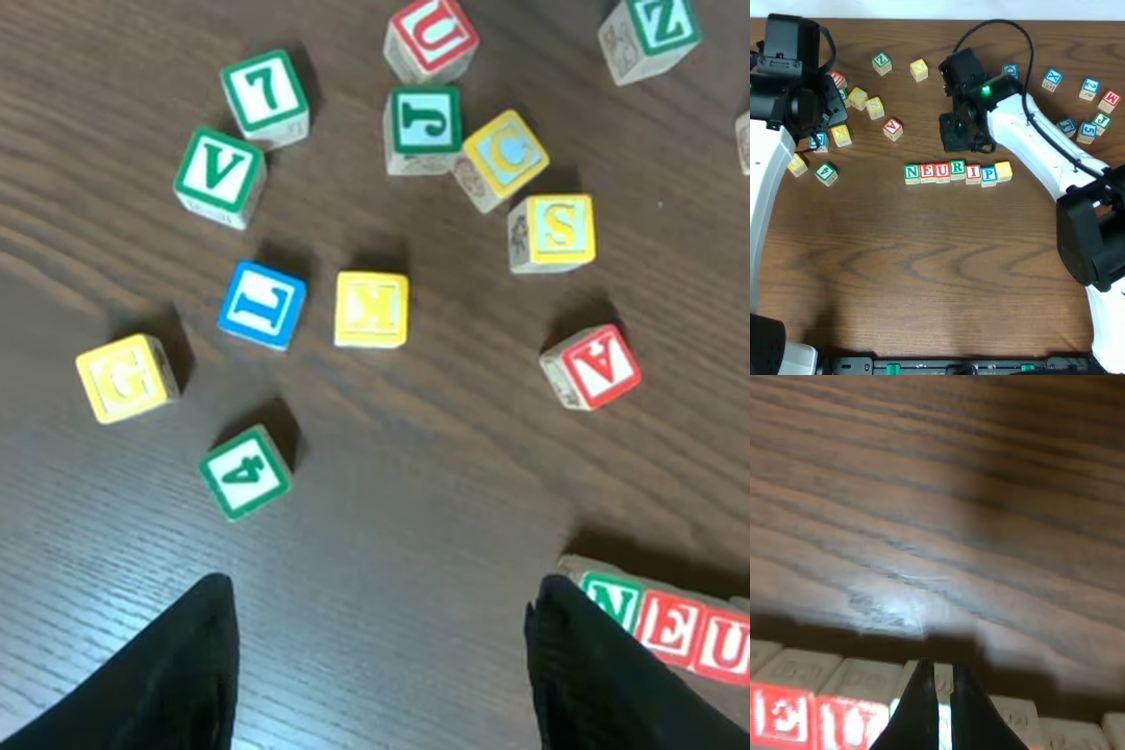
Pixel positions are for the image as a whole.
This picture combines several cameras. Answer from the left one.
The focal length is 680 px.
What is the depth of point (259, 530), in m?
0.314
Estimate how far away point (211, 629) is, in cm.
8.1
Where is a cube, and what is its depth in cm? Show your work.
Location: (594, 365)
Edge pixels: (552, 390), (630, 346)
Size in pixels = √((630 - 552)² + (390 - 346)²) = 90 px
Actual size ≈ 4.0 cm
Depth = focal length · actual size / size in pixels = 680 · 4.0 / 90 = 30.2 cm
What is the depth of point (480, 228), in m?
0.326
